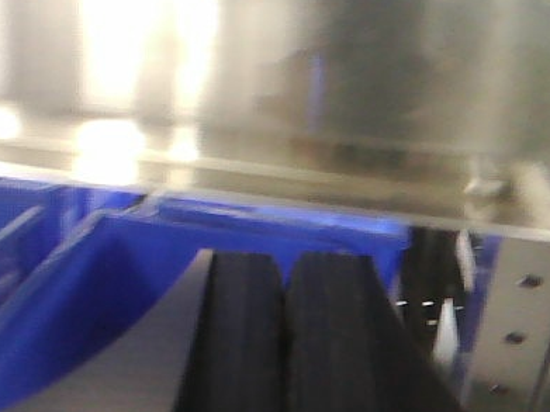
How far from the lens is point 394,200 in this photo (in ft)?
0.969

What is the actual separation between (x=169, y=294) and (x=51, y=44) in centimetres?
20.5

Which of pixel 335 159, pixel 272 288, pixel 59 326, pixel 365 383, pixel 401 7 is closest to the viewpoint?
pixel 365 383

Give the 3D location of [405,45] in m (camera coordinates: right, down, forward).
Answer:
(0.050, -0.061, 0.263)

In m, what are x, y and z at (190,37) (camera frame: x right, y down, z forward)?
(-0.033, -0.067, 0.271)

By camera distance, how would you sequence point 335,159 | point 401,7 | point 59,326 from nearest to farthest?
1. point 401,7
2. point 335,159
3. point 59,326

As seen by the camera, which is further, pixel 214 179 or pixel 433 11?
pixel 214 179

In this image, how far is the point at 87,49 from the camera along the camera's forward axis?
276 mm

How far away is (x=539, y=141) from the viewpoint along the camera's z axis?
281 millimetres

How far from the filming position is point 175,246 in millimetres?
918

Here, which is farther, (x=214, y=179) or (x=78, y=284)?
(x=78, y=284)

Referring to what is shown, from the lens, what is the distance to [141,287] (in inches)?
37.06

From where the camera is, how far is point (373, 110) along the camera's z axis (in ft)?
0.900

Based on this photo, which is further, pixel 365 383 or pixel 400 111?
pixel 400 111

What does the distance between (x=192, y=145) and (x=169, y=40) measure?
1.78 inches

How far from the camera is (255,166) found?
0.294 metres

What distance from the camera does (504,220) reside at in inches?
12.35

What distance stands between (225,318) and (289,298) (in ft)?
0.037

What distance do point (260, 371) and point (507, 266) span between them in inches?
15.81

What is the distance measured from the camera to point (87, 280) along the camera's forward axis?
89.5 cm

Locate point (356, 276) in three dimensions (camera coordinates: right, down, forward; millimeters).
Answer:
(13, 11, 110)

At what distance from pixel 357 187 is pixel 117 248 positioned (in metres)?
0.674
